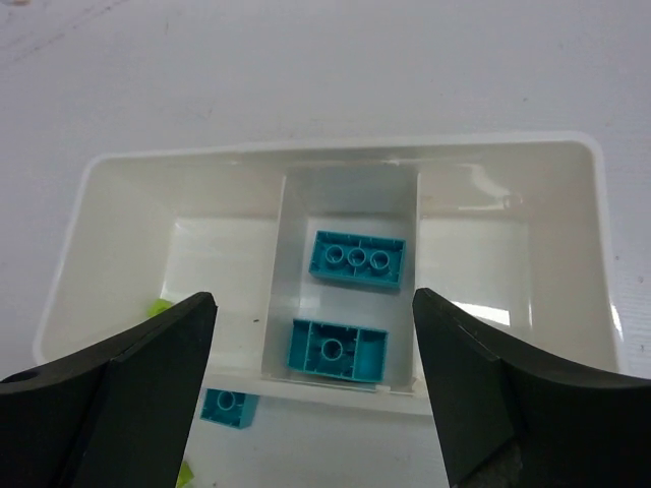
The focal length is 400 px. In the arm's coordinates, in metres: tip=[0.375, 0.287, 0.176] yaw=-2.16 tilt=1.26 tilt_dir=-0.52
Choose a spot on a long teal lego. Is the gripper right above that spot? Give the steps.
Long teal lego: at (338, 351)
Where the gripper would land: (358, 339)
Gap right in the image ~ -0.014 m
Gap up in the image ~ -0.006 m
Image right, in the arm's axes = (cos(yaw), sin(yaw)) = (cos(-2.16), sin(-2.16)) = (-0.556, -0.831)
Image up, in the arm's axes = (-sin(yaw), cos(yaw)) = (0.831, -0.556)
Move = gap right * image right + gap up * image up = -0.014 * (-0.556, -0.831) + (-0.006) * (0.831, -0.556) = (0.003, 0.015) m
New position = tip + move = (0.375, 0.287) + (0.003, 0.015) = (0.378, 0.302) m
Distance to move = sqrt(0.003**2 + 0.015**2) = 0.015 m
Lined up (within 0.02 m)? 0.015 < 0.02, so yes
